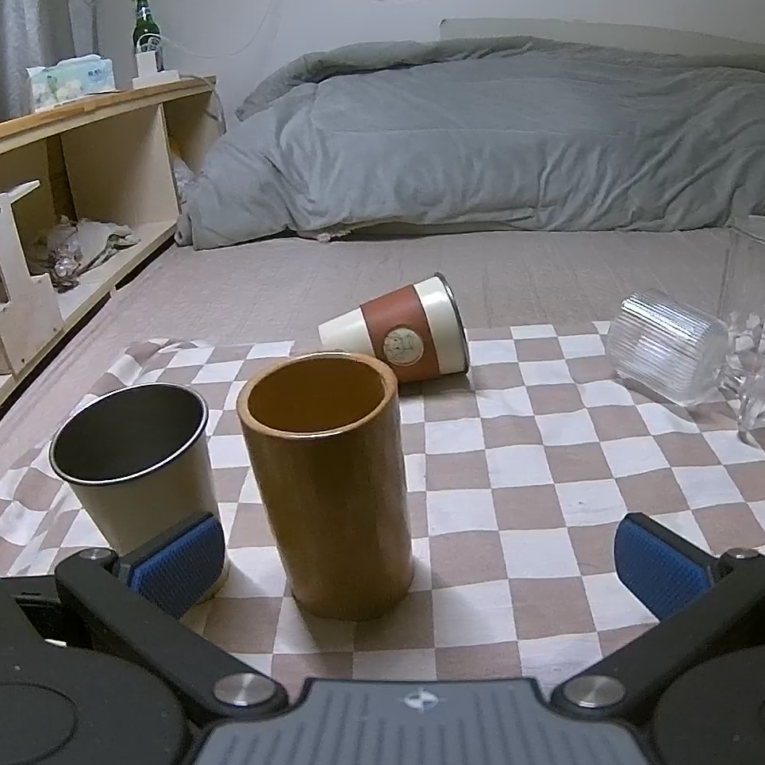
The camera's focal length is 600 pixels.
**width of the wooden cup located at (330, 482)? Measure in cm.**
about 6.3 centimeters

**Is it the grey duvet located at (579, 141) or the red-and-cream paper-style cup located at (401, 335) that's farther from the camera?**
the grey duvet

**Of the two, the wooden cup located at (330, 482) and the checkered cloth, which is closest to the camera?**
the wooden cup

